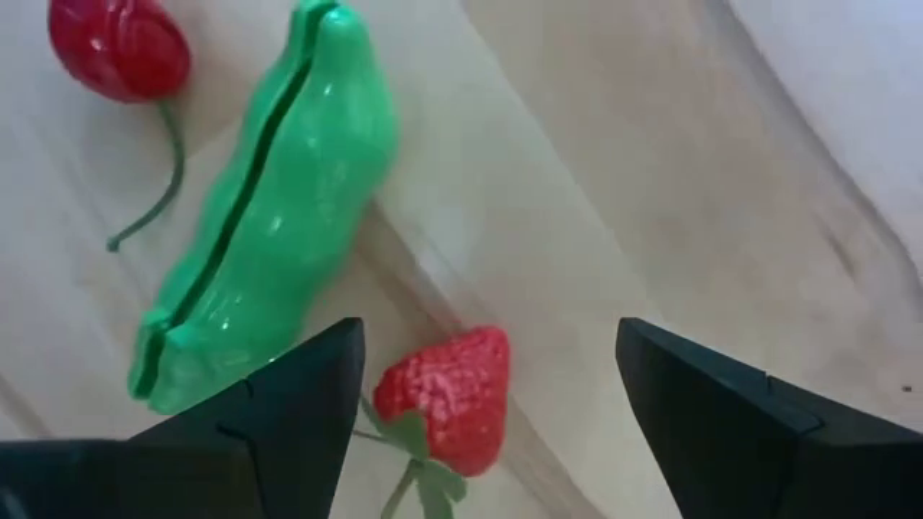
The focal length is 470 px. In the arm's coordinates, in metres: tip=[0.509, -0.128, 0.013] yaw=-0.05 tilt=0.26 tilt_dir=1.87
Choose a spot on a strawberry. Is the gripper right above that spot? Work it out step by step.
Strawberry: at (443, 397)
Spot straight below the gripper: (505, 319)
Error right in the picture ≈ -0.013 m
Error up in the picture ≈ -0.014 m
Picture right, in the arm's axes = (cos(yaw), sin(yaw)) = (cos(-0.05), sin(-0.05)) = (0.999, -0.050)
Picture up, in the arm's axes = (-sin(yaw), cos(yaw)) = (0.050, 0.999)
Move = error right × picture right + error up × picture up = -0.013 × (0.999, -0.050) + (-0.014) × (0.050, 0.999) = (-0.014, -0.013) m
New position = tip + move = (0.509, -0.128) + (-0.014, -0.013) = (0.495, -0.141) m
Length of the move = √((-0.014)² + (-0.013)²) = 0.019 m
Lined up (within 0.02 m)? 0.019 < 0.02, so yes
